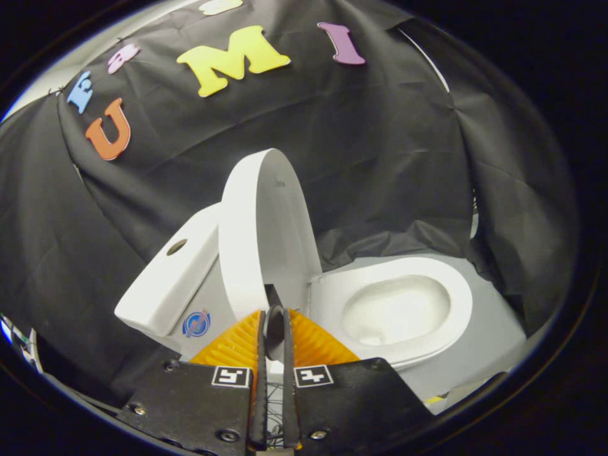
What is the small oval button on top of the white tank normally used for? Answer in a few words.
Flushing the toilet
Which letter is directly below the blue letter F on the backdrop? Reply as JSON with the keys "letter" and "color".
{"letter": "U", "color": "orange"}
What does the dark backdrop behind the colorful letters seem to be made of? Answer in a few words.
Black fabric
How much further from the camera does the surface at (166, 177) appear to be than the surface at (413, 113)? A rough figure will do.
About 104 mm.
